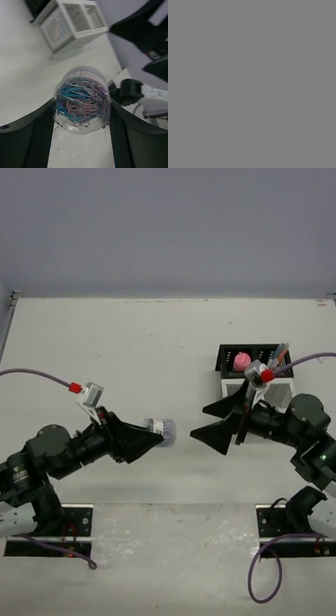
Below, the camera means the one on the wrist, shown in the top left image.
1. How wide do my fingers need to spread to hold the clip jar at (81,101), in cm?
5.4 cm
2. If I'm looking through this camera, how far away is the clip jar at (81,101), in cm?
12.2 cm
